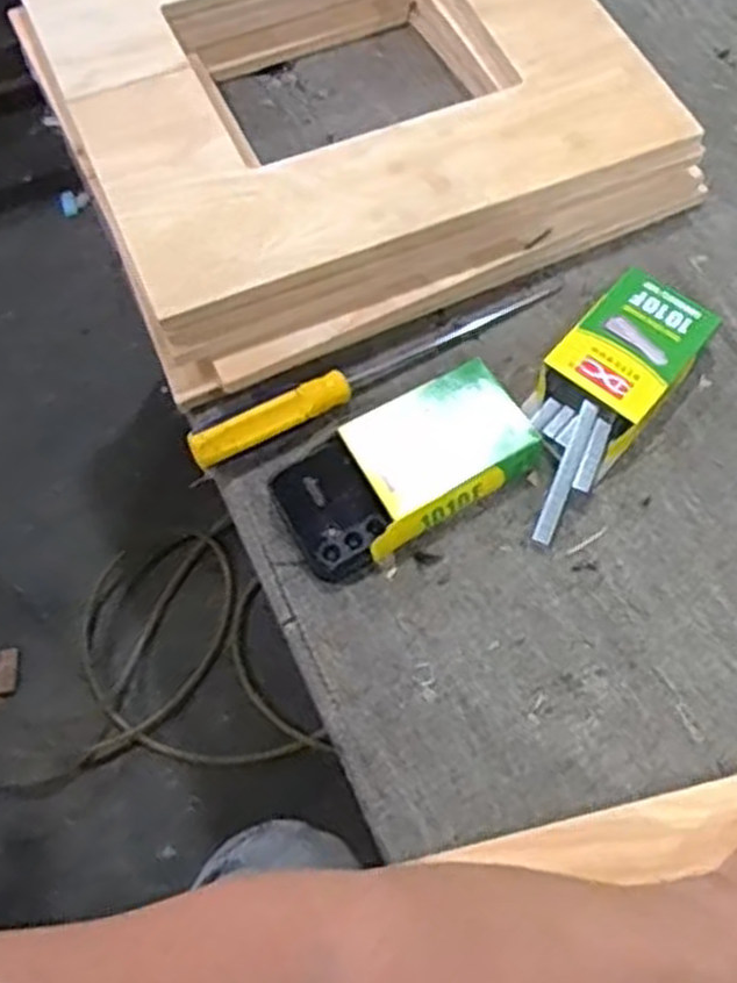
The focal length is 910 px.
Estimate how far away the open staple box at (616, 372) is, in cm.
62.8
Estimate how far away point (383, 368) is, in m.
0.628
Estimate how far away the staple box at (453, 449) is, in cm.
60.0
